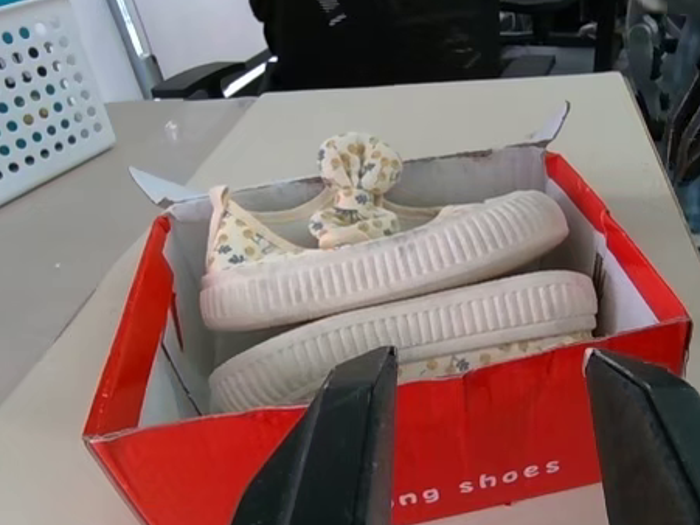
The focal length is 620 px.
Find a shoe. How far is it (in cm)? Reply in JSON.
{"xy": [525, 314], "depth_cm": 24.1}
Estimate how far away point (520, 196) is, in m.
0.269
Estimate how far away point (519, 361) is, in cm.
19.0
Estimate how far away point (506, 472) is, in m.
0.226
